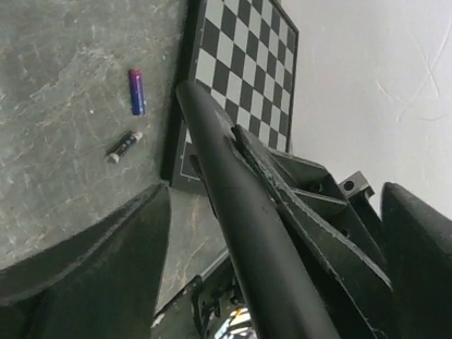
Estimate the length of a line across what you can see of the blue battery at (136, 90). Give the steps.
True size ≈ 4.3 cm
Edge pixels: (134, 68), (139, 114)
Size in the image = √((139 - 134)² + (114 - 68)²) = 46 px
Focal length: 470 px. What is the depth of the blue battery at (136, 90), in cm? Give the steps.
Distance from the camera = focal length · true size / size in the image = 470 · 4.3 / 46 = 43.9 cm
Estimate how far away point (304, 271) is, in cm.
16.1
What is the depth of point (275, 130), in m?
0.73
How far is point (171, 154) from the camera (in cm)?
49.1
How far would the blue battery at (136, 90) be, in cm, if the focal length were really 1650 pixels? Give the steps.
Distance from the camera = focal length · true size / size in the image = 1650 · 4.3 / 46 = 154.2 cm
